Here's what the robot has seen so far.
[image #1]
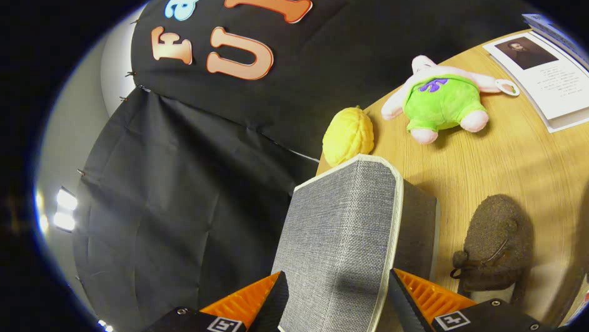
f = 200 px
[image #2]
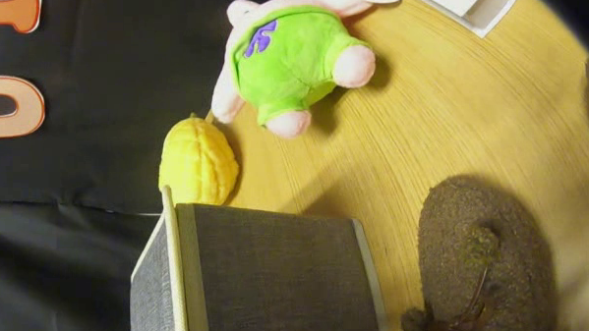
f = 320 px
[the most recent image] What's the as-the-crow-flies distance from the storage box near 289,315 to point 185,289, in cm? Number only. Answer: 6.9
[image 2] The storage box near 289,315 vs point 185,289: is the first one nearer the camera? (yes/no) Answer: No
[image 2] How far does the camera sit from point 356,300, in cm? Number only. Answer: 22.0
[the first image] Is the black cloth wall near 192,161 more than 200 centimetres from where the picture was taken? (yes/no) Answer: No
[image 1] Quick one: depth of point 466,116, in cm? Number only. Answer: 21.7
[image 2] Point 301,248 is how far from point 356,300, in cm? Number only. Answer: 6.4
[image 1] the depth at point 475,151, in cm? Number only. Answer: 23.3
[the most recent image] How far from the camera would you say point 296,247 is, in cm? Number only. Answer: 21.4
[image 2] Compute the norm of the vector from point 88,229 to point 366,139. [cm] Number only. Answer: 91.6
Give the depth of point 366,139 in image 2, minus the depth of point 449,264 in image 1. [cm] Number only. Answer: 12.5
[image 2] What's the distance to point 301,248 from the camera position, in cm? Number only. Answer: 21.6
